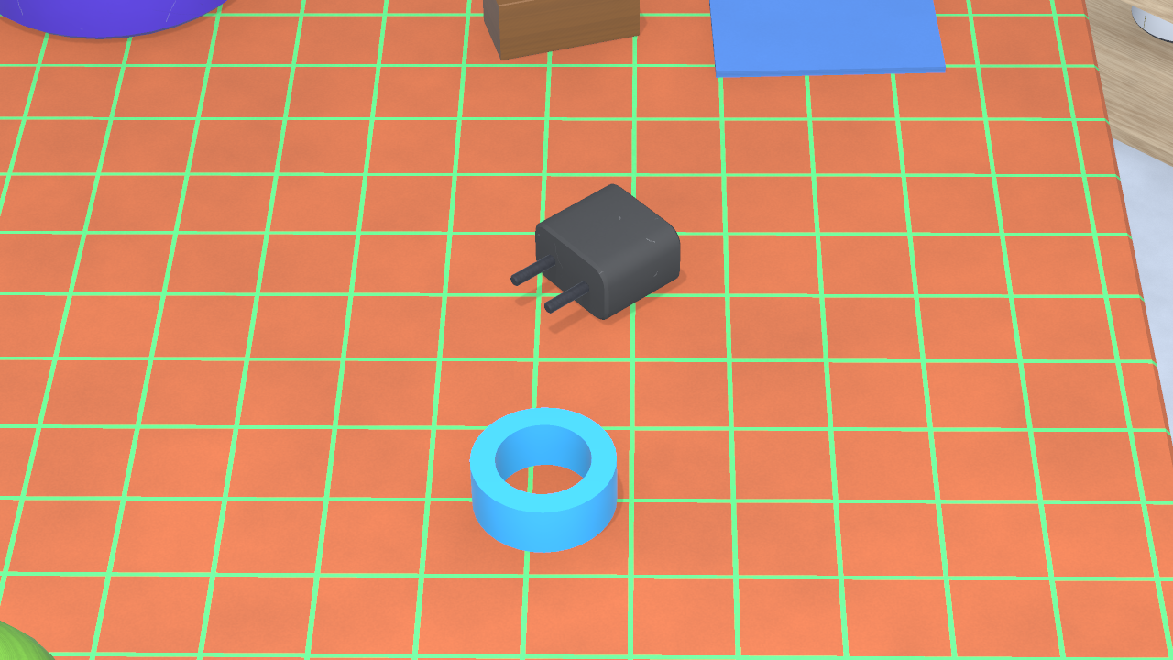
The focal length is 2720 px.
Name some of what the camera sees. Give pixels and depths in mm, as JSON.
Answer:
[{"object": "plug", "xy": [604, 253], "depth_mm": 962}]

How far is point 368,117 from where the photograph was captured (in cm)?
106.2

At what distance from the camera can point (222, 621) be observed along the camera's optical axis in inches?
34.34

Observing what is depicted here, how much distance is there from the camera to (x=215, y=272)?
0.996 meters

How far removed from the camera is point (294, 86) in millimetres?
1077

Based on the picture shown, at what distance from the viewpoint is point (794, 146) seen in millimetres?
1046

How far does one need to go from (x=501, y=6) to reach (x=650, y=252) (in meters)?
0.153

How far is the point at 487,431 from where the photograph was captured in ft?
2.976

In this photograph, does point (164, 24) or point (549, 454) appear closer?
point (549, 454)

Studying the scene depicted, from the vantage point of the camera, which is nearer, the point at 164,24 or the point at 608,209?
the point at 608,209

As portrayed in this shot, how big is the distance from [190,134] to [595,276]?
0.192 metres

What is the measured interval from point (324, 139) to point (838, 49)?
0.208m

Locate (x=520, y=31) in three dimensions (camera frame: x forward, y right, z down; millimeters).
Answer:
(1080, -26, -118)

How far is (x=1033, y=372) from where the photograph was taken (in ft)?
3.123

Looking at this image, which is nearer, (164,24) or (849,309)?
(849,309)

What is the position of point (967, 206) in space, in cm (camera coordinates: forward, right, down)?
(101.8, 14.2, -4.6)

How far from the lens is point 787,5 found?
43.58 inches
